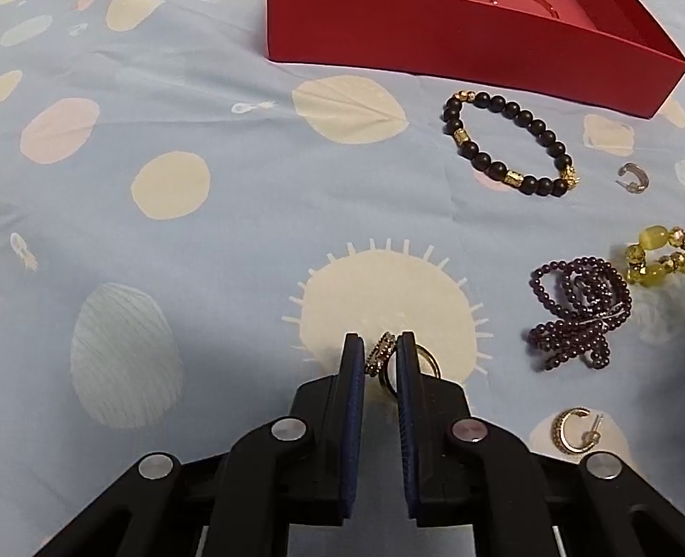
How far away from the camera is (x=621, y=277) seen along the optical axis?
0.505 ft

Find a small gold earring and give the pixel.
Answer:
(387,355)

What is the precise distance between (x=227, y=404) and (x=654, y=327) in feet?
0.553

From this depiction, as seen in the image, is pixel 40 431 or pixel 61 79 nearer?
pixel 40 431

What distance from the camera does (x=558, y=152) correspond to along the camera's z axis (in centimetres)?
18.4

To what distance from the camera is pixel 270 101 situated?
7.37 inches

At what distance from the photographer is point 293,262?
0.507 feet

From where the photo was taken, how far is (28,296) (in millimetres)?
136

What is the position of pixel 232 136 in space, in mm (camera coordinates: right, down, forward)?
(-48, -60, 177)

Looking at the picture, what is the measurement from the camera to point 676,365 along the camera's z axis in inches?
5.60

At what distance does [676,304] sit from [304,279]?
16.4 cm

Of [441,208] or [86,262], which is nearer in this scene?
[86,262]

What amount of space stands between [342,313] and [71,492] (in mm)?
114

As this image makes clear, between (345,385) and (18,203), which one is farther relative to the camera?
(18,203)

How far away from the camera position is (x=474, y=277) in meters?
0.156

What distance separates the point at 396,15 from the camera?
173 millimetres

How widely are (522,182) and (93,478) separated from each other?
200 mm

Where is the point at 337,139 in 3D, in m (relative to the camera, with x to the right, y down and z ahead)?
(-0.003, -0.059, 0.180)
